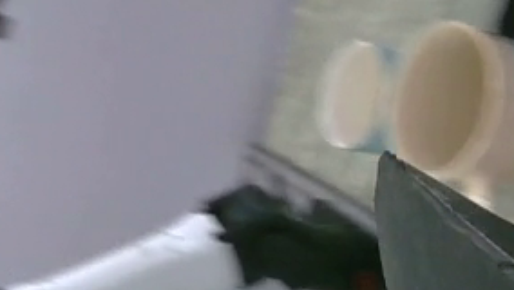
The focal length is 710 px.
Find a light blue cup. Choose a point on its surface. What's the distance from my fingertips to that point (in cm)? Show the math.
Where the fingertips would meet: at (167, 168), depth ≈ 14.9 cm
Light blue cup: at (357, 82), depth ≈ 55.4 cm
Forward = object depth − fingertip depth = 55.4 − 14.9 = 40.5 cm
Right of the fingertips ≈ 13.3 cm
Down from the fingertips ≈ -1.6 cm
Straight-line distance = √(forward² + right² + down²) = √(40.5² + 13.3² + (-1.6)²) = 42.7 cm
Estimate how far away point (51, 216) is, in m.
0.888
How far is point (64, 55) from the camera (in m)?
0.860
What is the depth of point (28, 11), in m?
0.841
